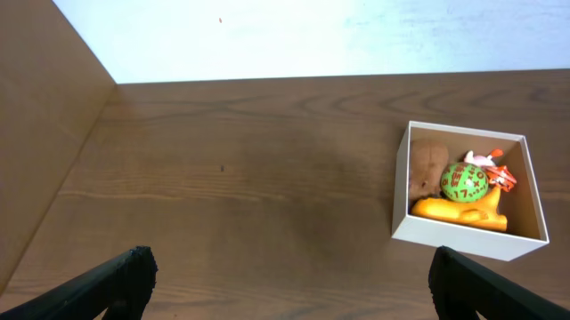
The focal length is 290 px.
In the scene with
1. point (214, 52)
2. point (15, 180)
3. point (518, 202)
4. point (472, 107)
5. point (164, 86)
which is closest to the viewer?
point (518, 202)

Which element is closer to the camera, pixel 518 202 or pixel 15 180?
pixel 518 202

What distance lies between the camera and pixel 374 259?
48.9 centimetres

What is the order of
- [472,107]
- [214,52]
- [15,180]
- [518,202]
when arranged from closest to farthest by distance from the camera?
[518,202] < [15,180] < [472,107] < [214,52]

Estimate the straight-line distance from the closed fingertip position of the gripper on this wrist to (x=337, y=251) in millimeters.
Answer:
435

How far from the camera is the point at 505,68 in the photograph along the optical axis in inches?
27.06

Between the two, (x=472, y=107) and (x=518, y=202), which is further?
(x=472, y=107)

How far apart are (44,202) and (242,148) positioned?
0.428m

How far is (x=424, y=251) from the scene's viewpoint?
0.488 m

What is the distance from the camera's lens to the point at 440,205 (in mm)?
454

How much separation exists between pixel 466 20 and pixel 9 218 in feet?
3.200

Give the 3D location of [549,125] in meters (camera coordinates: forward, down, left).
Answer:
(0.596, -0.072, -0.546)

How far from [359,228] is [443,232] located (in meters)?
0.136

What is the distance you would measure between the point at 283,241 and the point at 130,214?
1.045 feet

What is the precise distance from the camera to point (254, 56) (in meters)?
0.706

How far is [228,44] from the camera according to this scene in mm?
682

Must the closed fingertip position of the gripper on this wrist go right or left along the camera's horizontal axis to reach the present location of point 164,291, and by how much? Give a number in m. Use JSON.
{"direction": "left", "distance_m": 0.210}

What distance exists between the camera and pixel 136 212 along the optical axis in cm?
58.4

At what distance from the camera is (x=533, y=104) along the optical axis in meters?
0.629

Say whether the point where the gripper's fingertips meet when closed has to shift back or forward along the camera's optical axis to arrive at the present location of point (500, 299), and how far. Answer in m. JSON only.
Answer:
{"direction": "back", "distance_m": 0.032}

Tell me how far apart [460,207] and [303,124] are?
356mm

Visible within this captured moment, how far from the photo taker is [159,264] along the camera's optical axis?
52.1cm

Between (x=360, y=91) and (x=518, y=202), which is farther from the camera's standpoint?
(x=360, y=91)

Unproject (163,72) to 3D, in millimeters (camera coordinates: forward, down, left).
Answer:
(771, -236, 330)

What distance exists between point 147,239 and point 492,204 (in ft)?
1.987

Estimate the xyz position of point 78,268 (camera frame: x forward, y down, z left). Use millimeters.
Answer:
(532, 201, 387)

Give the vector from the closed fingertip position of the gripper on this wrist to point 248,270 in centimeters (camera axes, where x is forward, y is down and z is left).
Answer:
(40.4, 15.7, 6.4)
